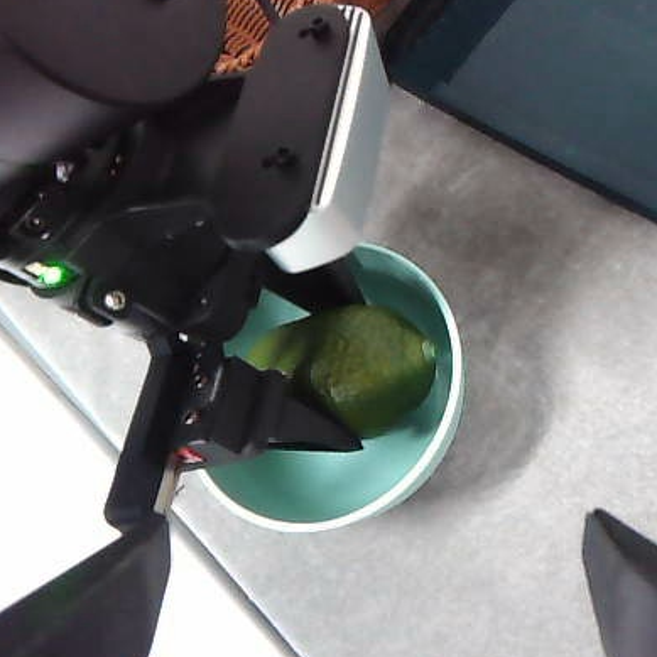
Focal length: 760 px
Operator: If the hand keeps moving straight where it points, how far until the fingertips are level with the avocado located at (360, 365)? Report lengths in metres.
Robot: 0.153
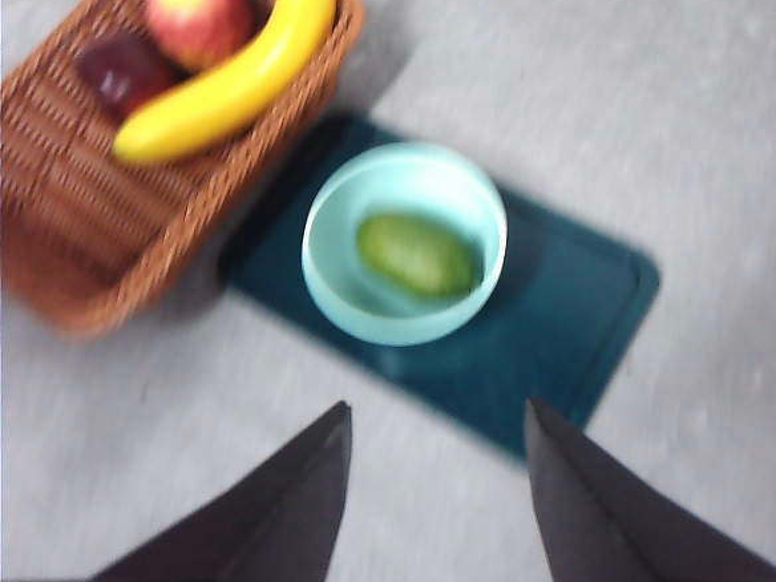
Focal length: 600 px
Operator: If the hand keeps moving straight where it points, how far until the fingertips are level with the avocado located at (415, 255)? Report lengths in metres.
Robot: 0.227
